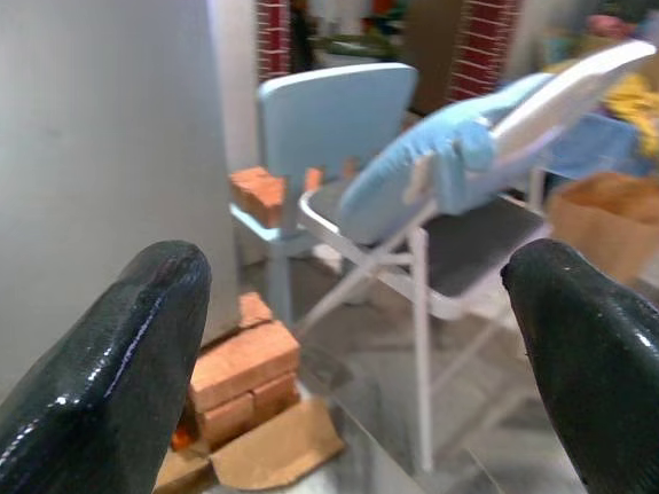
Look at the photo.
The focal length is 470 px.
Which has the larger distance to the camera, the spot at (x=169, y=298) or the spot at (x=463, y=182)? spot at (x=463, y=182)
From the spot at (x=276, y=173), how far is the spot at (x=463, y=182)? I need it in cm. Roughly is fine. 41
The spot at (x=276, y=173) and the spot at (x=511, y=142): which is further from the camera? spot at (x=276, y=173)
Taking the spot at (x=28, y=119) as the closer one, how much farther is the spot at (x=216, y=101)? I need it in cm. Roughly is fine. 15
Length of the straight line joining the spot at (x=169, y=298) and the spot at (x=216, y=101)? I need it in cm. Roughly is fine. 64
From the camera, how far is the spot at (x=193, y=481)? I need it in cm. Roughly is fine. 85
